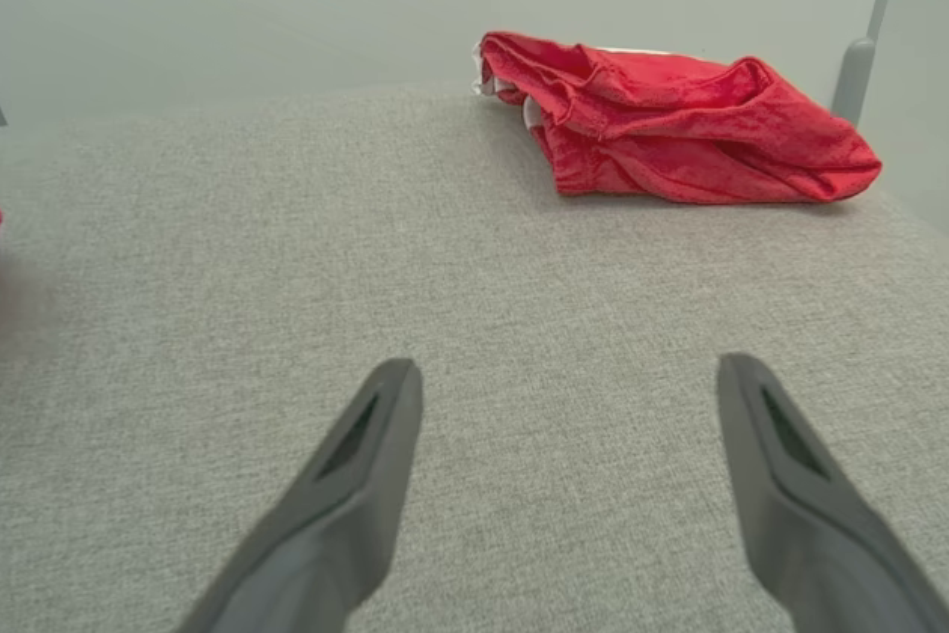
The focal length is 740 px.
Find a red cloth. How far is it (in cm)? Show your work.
Position in the image: (678, 128)
Edge pixels: (670, 200), (685, 56)
Size in pixels = sqrt((685 - 670)**2 + (200 - 56)**2) = 145 px
Real size ~ 6.2 cm
Distance = focal length * real size / size in pixels = 740 * 6.2 / 145 = 31.6 cm
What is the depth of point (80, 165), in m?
0.351
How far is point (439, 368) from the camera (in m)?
0.244
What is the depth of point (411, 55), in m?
0.774
